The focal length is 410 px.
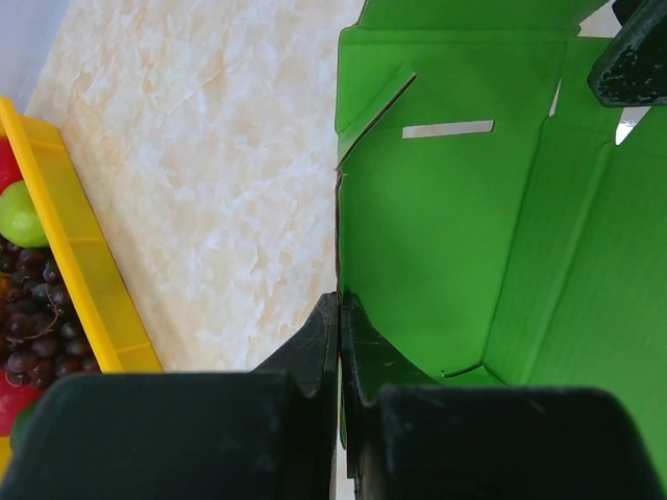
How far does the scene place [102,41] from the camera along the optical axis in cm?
44.3

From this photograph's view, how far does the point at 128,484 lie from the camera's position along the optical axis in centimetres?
2.9

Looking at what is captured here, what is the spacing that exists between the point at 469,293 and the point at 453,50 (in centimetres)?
9.8

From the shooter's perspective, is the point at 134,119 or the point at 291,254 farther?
the point at 134,119

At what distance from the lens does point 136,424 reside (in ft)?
0.104

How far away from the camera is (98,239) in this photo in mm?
422

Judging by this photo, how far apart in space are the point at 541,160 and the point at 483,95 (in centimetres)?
3.9

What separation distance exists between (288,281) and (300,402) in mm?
301

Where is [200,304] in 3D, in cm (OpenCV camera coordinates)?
(-13.0, 5.1, 38.2)

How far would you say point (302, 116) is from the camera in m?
0.334

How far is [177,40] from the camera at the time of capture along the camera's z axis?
0.395m

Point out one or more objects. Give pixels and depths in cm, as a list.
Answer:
- green box [448, 230]: 15.5 cm

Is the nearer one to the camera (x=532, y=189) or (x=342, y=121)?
(x=342, y=121)

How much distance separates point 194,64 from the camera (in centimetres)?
38.6

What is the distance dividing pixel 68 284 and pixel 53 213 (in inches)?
3.07

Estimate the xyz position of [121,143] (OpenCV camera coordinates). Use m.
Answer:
(-0.231, -0.114, 0.430)

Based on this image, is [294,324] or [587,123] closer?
[587,123]

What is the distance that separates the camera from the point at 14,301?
386 millimetres
